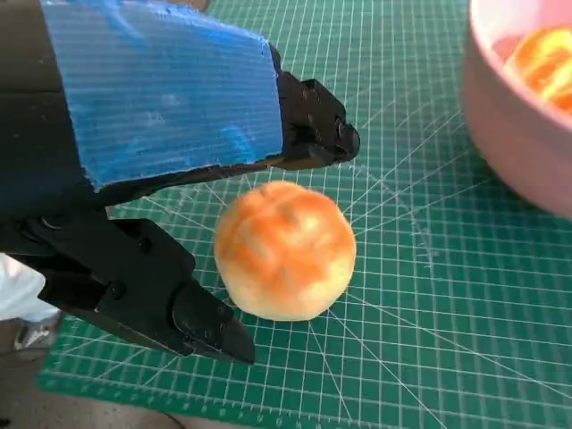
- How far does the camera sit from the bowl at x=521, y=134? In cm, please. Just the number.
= 14.8
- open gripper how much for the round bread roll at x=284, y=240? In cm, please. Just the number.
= 7.0
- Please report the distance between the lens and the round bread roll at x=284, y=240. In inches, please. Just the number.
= 6.5
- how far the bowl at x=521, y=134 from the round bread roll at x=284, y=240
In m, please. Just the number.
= 0.112
